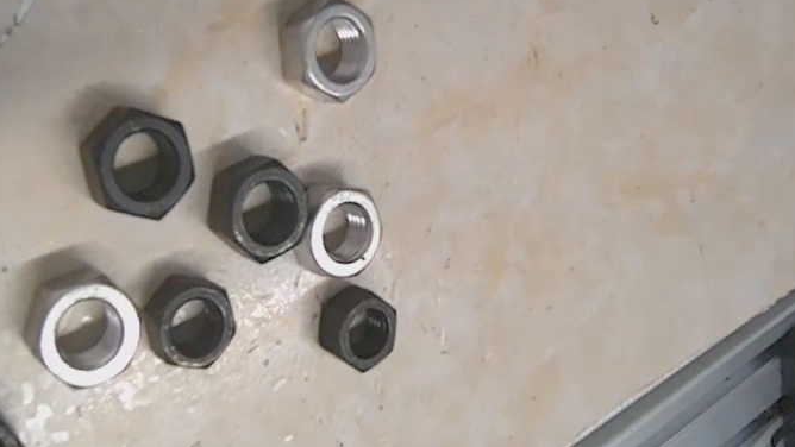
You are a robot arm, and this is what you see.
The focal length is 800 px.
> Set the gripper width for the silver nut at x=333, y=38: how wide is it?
Around 2.7 centimeters.
